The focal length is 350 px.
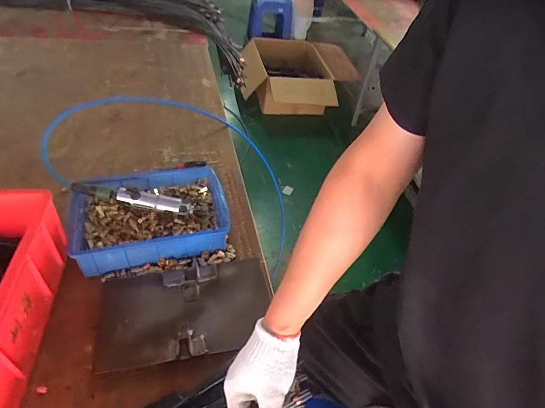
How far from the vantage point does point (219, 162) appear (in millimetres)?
964

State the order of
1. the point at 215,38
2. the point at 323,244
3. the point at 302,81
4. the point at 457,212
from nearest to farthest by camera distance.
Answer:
the point at 457,212, the point at 323,244, the point at 215,38, the point at 302,81

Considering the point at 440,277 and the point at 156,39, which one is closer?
the point at 440,277

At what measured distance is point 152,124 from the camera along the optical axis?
106.4 centimetres

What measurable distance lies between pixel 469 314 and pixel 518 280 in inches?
2.35

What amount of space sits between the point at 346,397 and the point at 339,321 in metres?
0.128

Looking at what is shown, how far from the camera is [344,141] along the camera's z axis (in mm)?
2693

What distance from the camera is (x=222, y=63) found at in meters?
1.824

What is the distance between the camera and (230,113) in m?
2.712

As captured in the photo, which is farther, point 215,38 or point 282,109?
point 282,109

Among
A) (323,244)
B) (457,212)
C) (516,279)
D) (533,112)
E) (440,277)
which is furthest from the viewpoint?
(323,244)

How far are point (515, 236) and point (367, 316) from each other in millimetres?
374

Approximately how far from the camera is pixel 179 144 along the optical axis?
1.003 metres

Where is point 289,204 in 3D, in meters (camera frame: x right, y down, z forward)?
(0.100, 0.002, 2.025)

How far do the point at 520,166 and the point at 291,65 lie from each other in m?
2.580

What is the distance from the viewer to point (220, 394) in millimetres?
515

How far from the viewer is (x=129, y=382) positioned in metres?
0.544

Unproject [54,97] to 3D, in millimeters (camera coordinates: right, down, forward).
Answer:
(-821, -402, 1315)

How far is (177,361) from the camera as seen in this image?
56.4 centimetres

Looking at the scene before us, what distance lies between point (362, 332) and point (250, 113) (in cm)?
211.4

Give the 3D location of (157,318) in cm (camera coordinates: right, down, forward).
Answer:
(-20.5, 20.3, 62.0)

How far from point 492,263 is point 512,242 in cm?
2.5

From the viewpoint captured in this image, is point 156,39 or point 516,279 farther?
point 156,39
